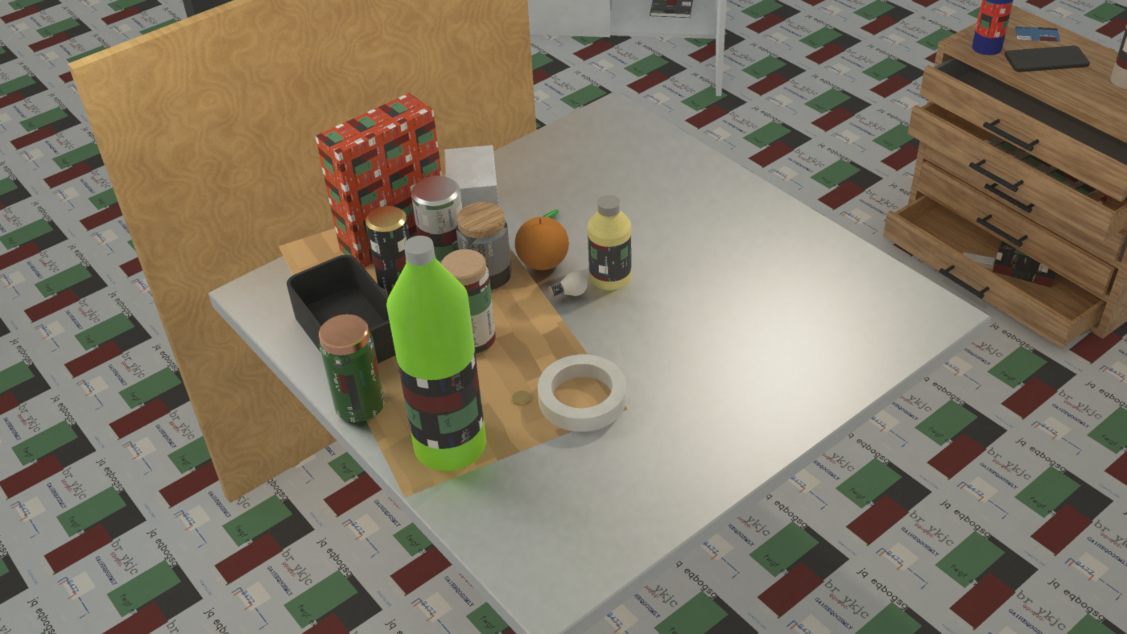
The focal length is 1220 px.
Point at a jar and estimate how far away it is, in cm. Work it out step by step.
Position in the image: (351, 368)
Edge pixels: (339, 315), (365, 420)
Apparent span = √((365 − 339)² + (420 − 315)²) = 108 px
True span ≈ 13.8 cm
Distance = focal length × true span / apparent span = 1220 × 13.8 / 108 = 155.9 cm
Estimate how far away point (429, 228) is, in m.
1.66
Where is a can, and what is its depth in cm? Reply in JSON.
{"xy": [387, 244], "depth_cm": 159.2}
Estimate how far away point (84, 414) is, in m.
2.50
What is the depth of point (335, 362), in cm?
143.5
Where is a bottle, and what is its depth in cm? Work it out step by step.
Position in the image: (609, 245)
Edge pixels: (588, 242), (630, 242)
Apparent span = 630 − 588 = 42 px
True span ≈ 5.7 cm
Distance = focal length × true span / apparent span = 1220 × 5.7 / 42 = 165.6 cm
